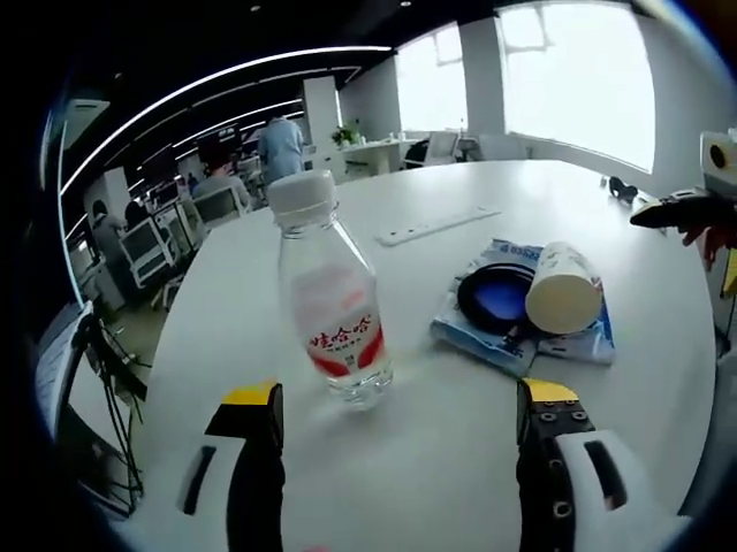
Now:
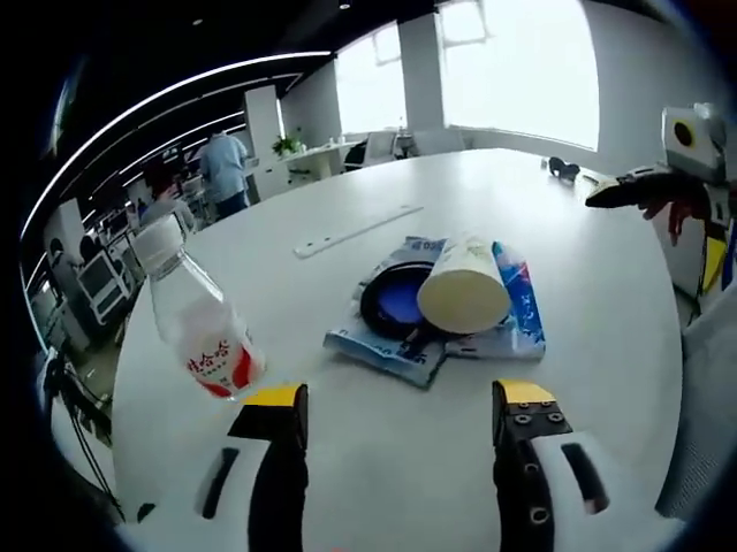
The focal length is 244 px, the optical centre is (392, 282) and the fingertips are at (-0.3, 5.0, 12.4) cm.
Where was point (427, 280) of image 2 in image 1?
[535, 282]
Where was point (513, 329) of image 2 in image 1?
[597, 334]
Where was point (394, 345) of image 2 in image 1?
[494, 339]
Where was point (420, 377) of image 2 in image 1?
[521, 370]
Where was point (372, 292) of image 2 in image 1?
[470, 287]
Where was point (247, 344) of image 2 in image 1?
[381, 322]
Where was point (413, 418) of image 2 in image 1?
[510, 408]
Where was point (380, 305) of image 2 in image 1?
[478, 300]
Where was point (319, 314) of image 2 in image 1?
[415, 302]
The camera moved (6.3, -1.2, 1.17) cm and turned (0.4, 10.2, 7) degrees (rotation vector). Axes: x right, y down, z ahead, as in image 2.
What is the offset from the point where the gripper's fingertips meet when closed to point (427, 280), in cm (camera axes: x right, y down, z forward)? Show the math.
In image 1: (535, 282)
Lens distortion: too large to triangulate
Estimated depth ≈ 18.5 cm
Right of the camera = (x - centre x) × depth / focal length = (427 - 392) × 18.5 / 244 = 2.7 cm
Down from the camera = (y - centre y) × depth / focal length = (280 - 282) × 18.5 / 244 = -0.2 cm
From the fingertips = (right, down, depth) - fingertips = (2.7, -0.2, 18.5) - (-0.3, 5.0, 12.4) = (3.0, -5.2, 6.1) cm
Between the fingers? no
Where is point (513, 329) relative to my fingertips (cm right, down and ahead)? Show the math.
In image 1: (597, 334)
Lens distortion: too large to triangulate
Estimated depth ≈ 18.1 cm
Right of the camera ≈ 9.9 cm
Down from the camera ≈ 3.9 cm
From the fingertips = (right, down, depth) - fingertips = (9.9, 3.9, 18.1) - (-0.3, 5.0, 12.4) = (10.2, -1.1, 5.7) cm
Between the fingers? no
